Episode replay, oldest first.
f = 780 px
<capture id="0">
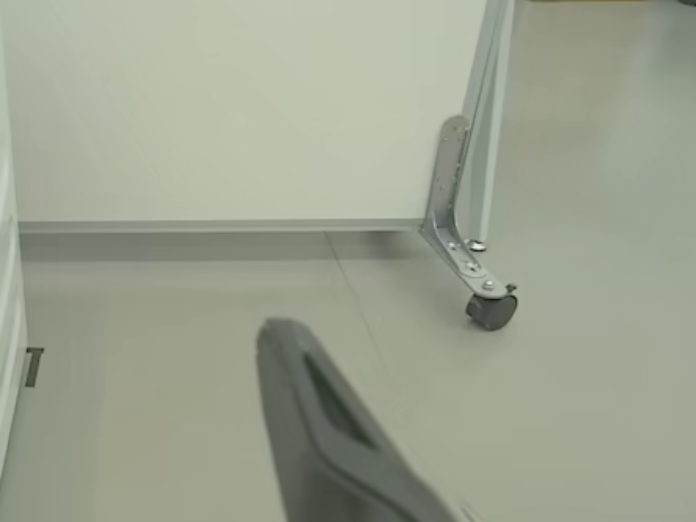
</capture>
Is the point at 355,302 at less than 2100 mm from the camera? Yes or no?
Yes
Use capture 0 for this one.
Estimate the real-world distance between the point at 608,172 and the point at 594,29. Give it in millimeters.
1159 mm
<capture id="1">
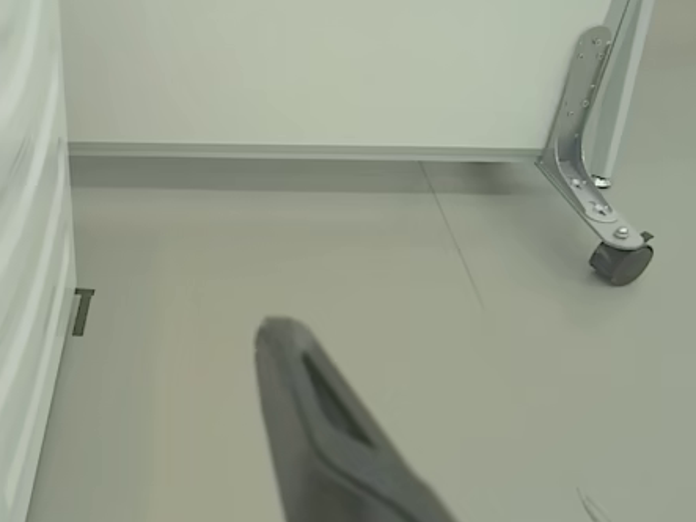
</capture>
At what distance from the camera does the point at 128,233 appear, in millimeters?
913 mm
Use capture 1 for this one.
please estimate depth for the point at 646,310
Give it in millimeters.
927 mm
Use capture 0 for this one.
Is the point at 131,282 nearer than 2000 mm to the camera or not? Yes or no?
Yes
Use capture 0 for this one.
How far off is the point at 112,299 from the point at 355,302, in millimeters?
325 mm
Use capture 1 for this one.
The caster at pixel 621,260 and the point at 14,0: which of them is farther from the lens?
The caster at pixel 621,260
